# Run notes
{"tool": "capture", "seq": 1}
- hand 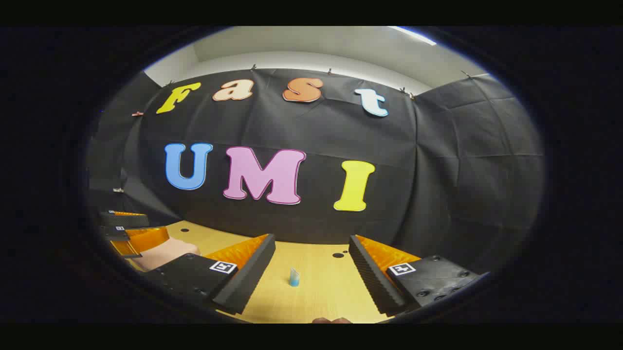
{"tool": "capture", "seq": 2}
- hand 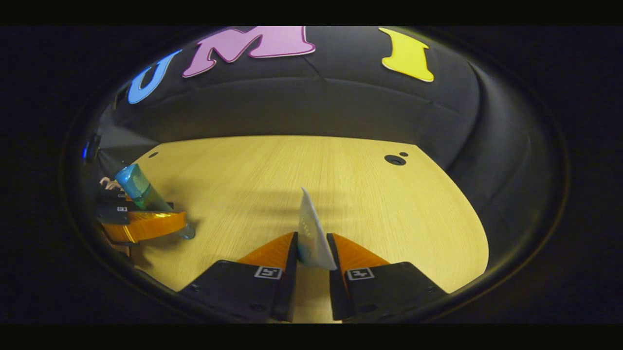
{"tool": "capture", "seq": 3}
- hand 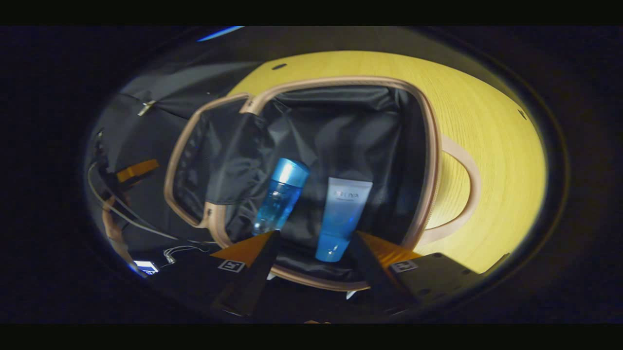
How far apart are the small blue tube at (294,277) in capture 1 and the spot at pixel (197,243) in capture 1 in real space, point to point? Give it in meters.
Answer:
0.565 m.
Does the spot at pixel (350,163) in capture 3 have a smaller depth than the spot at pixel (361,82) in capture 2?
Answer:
Yes.
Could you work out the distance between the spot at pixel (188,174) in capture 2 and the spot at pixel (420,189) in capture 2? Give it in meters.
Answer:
0.578 m.
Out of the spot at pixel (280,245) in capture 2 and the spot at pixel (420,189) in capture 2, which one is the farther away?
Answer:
The spot at pixel (420,189) in capture 2.
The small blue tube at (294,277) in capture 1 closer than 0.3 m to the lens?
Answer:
No.
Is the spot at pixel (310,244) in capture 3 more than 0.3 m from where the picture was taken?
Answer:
No.
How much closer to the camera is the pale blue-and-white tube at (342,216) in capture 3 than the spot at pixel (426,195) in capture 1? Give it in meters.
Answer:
0.479 m.
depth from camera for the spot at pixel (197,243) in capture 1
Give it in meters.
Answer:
0.526 m.
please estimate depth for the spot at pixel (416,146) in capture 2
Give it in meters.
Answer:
0.439 m.
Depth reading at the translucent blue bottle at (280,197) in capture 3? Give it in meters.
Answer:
0.185 m.
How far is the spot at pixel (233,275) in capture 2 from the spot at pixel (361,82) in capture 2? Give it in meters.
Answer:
0.461 m.
